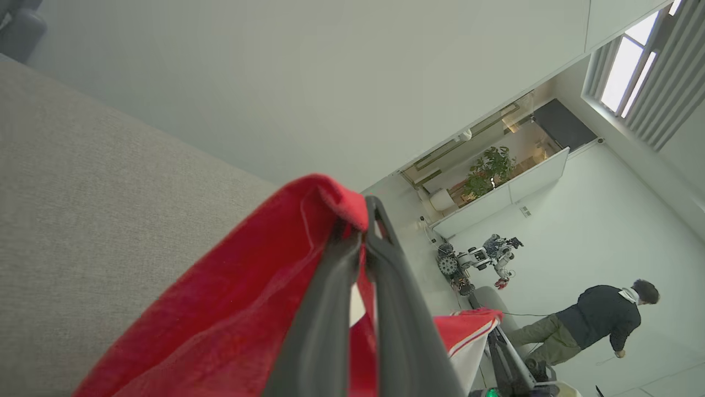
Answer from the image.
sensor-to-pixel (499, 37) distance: 0.67 m.
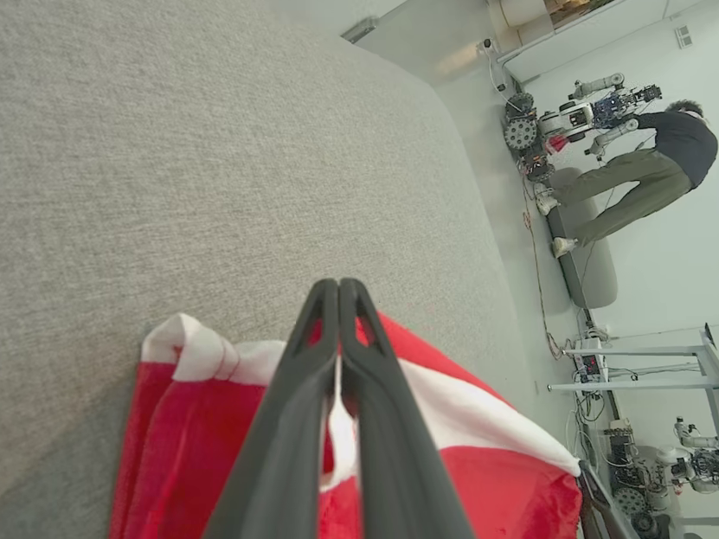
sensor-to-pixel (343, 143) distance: 0.26 m.
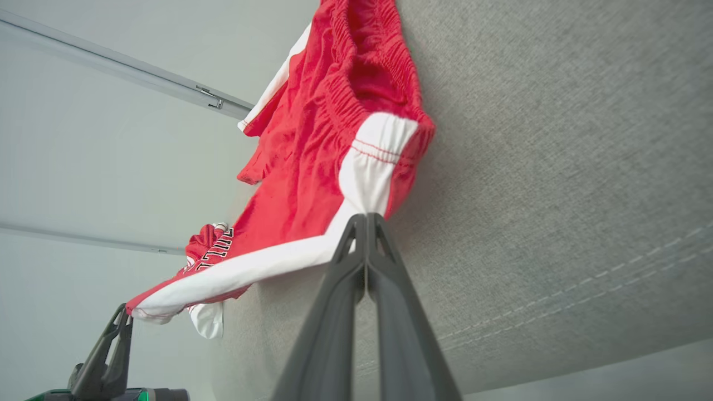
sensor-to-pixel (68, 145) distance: 0.70 m.
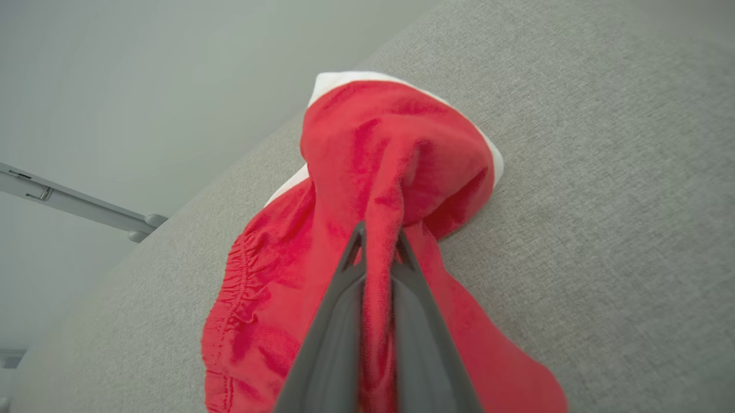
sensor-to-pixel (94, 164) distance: 0.55 m.
